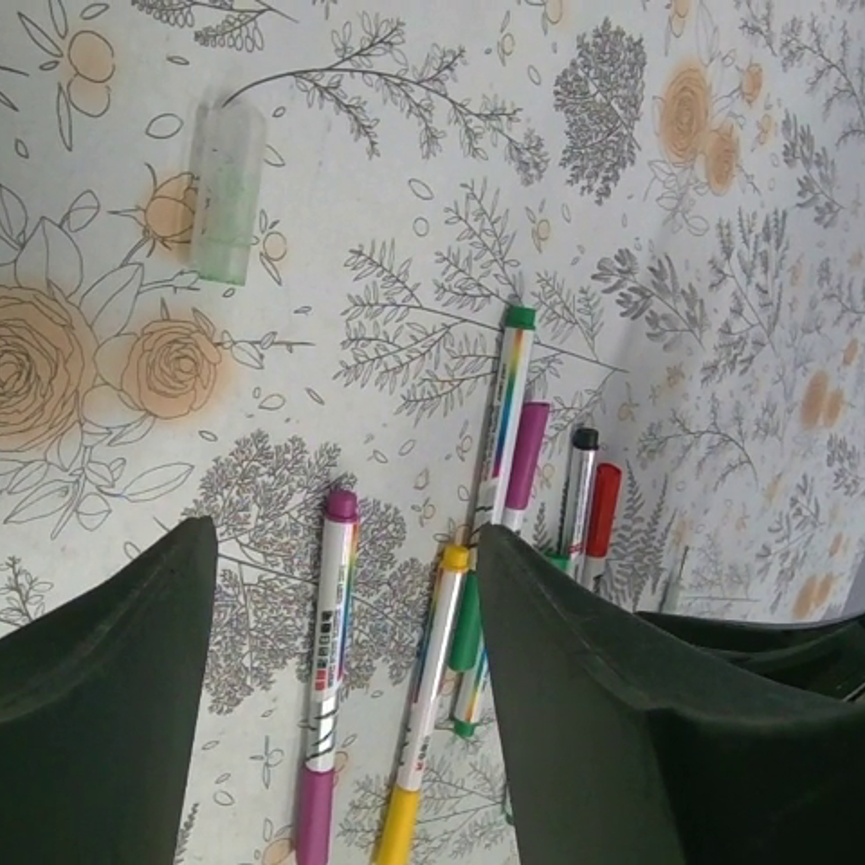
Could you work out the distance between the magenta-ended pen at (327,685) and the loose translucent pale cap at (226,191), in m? A string stretched from the magenta-ended pen at (327,685) to the loose translucent pale cap at (226,191) would measure 0.160 m.
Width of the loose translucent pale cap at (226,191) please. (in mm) The width across the loose translucent pale cap at (226,191) works out to 15 mm.
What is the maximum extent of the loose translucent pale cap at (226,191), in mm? The length of the loose translucent pale cap at (226,191) is about 44 mm.
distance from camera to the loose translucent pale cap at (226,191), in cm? The estimated depth of the loose translucent pale cap at (226,191) from the camera is 19.0 cm.
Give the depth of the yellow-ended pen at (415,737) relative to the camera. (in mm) The camera sees the yellow-ended pen at (415,737) at a depth of 298 mm.
